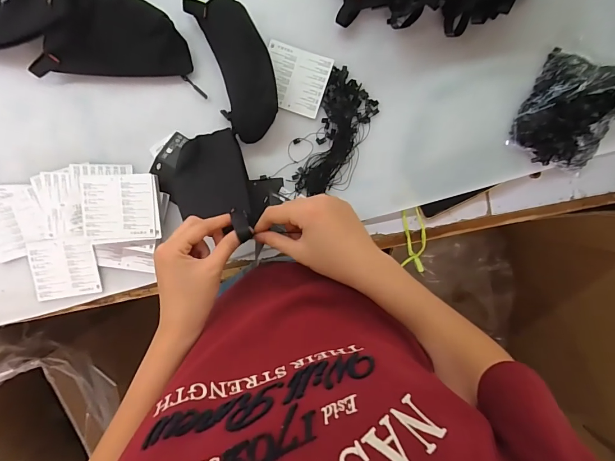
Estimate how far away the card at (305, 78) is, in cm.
52.0
